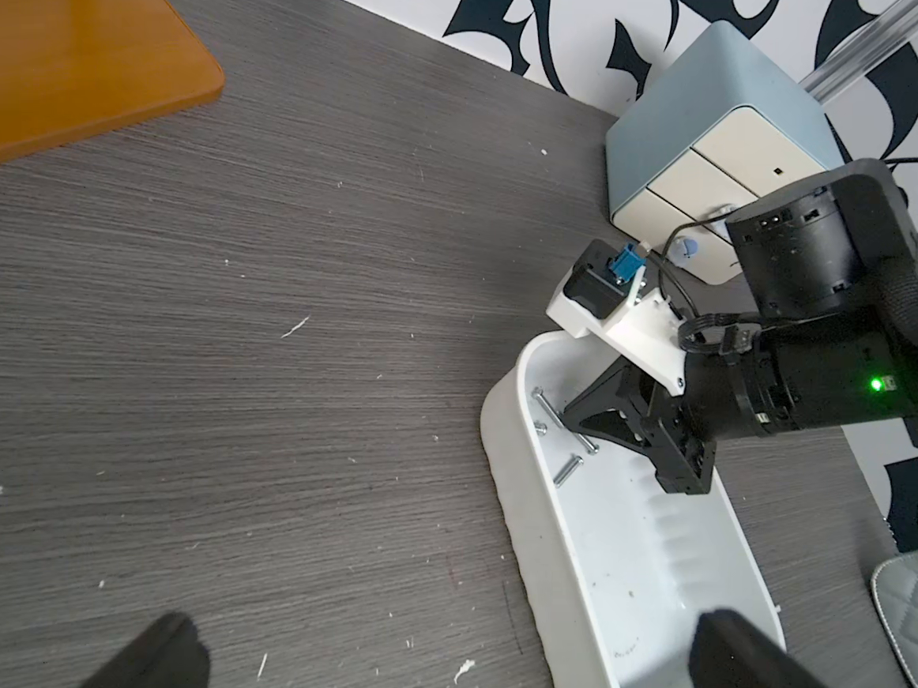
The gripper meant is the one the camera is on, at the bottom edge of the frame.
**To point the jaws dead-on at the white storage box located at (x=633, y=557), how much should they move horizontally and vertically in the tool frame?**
The alignment correction needed for the white storage box located at (x=633, y=557) in the gripper frame is 14.7 centimetres to the right and 22.1 centimetres down.

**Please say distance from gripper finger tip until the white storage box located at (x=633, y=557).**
The white storage box located at (x=633, y=557) is 34.7 centimetres away.

